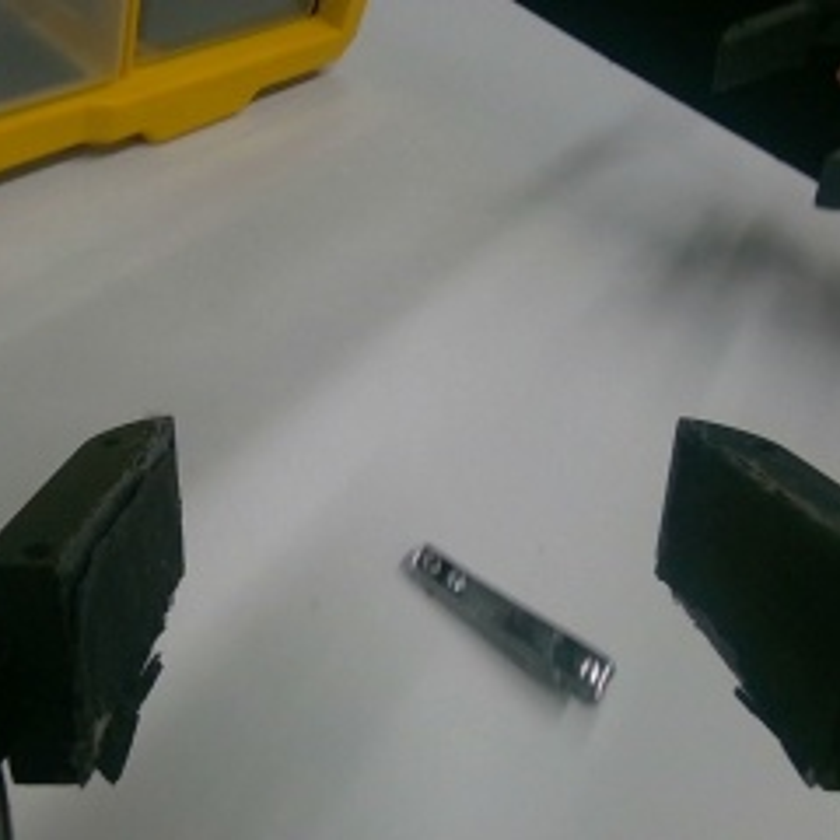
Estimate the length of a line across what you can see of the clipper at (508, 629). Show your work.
True size ~ 5.9 cm
Edge pixels: (404, 563), (602, 688)
Apparent size = sqrt((602 - 404)**2 + (688 - 563)**2) = 234 px
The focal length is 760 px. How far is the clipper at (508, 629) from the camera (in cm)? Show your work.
Distance from the camera = focal length * true size / apparent size = 760 * 5.9 / 234 = 19.2 cm
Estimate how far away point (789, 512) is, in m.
0.079
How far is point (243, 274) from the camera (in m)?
0.257
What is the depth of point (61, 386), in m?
0.207
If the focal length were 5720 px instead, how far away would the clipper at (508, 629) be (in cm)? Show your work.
Distance from the camera = focal length * true size / apparent size = 5720 * 5.9 / 234 = 144.2 cm
